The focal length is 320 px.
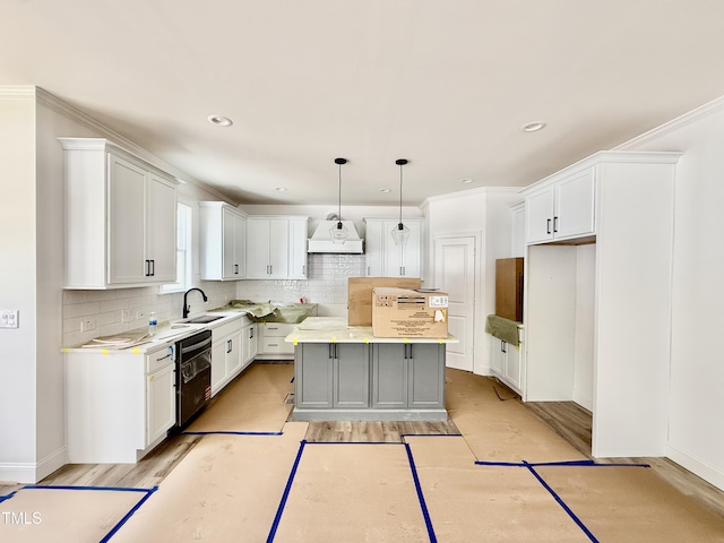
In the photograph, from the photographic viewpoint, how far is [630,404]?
8.18 ft

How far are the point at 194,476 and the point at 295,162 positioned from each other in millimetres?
2953

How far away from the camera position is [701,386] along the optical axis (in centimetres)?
227

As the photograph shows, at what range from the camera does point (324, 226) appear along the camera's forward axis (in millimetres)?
5195

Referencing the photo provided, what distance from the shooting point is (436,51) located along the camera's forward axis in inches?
66.0

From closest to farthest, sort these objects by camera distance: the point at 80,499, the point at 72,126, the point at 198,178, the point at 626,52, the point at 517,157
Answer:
1. the point at 626,52
2. the point at 80,499
3. the point at 72,126
4. the point at 517,157
5. the point at 198,178

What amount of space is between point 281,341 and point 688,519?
4.56 meters

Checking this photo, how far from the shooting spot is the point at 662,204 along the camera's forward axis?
2.46 metres

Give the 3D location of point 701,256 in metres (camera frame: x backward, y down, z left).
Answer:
(-2.28, -0.11, -2.46)

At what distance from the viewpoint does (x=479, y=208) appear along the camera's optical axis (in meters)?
4.58

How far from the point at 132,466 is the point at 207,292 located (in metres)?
2.56

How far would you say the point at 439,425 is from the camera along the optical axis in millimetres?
3055

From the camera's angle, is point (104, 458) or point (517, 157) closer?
point (104, 458)

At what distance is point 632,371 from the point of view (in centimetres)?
248

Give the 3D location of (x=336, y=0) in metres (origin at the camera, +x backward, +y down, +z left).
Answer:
(-1.37, -1.18, 0.11)

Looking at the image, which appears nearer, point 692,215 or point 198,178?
point 692,215

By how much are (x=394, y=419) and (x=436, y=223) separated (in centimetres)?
306

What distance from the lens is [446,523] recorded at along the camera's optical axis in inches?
73.5

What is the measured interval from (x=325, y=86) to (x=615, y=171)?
226cm

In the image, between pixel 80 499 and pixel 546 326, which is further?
pixel 546 326

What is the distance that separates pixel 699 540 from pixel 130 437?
146 inches

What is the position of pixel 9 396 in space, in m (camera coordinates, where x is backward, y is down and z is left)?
(-2.13, 0.85, 2.38)

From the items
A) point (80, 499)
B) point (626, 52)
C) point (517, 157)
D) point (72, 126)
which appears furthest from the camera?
point (517, 157)
